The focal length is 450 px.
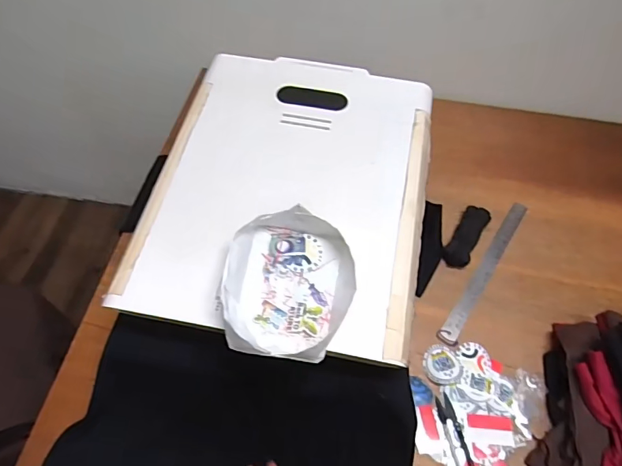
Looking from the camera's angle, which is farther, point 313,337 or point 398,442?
point 398,442

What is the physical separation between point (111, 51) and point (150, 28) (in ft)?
0.707

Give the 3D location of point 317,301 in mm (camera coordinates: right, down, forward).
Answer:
(8, 89, 585)

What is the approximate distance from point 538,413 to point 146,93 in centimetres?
218.1

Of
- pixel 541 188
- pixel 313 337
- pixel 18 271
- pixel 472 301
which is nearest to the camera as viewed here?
pixel 313 337

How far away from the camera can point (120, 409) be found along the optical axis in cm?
64.4

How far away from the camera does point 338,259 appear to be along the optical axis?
0.614 meters

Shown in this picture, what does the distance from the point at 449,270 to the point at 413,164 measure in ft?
0.714

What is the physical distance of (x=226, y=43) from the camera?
244.0 cm

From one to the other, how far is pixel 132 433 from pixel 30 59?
6.310ft

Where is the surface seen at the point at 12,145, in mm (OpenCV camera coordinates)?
(-1324, -387, 1998)

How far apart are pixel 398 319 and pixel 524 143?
63.2 centimetres

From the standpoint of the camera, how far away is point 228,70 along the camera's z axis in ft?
2.633

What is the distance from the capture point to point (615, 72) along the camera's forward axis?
3.985ft

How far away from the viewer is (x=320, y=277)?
1.977ft

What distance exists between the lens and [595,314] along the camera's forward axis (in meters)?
0.743

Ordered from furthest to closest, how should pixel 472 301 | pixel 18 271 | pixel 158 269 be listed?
1. pixel 18 271
2. pixel 472 301
3. pixel 158 269

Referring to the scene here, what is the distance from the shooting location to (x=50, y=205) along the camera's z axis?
1814 millimetres

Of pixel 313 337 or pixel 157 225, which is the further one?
pixel 157 225

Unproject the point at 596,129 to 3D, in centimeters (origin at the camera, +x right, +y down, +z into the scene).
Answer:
(65.0, -23.6, 102.6)

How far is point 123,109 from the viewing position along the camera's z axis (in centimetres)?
219.0

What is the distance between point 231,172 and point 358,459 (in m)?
0.478

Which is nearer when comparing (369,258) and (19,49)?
(369,258)
